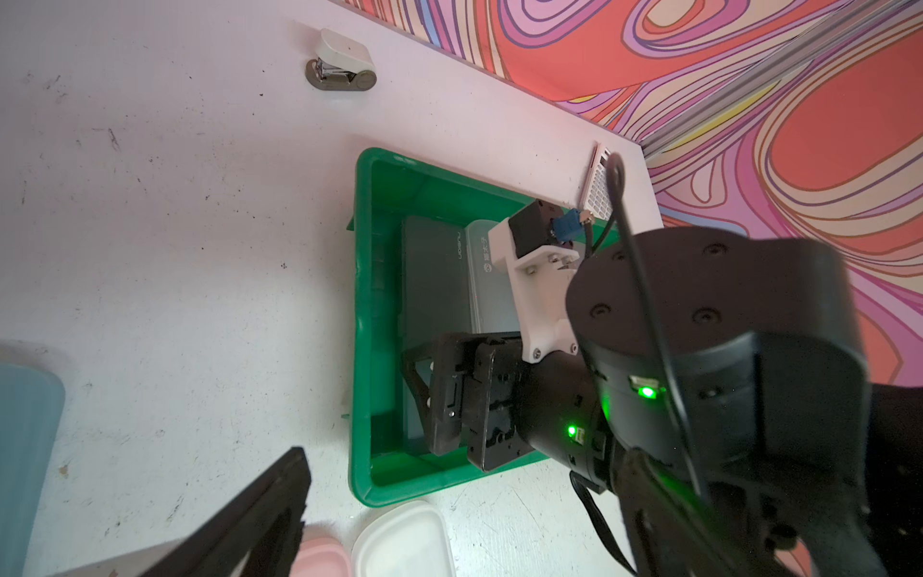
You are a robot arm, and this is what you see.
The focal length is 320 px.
Operator: How should I move — left/right, up/down — so the gripper aims at the green storage box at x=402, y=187?
Robot: left: 56 mm and up: 27 mm
Operator: How much reach is still needed along the approach axis to get level with the green storage box?
Robot: 243 mm
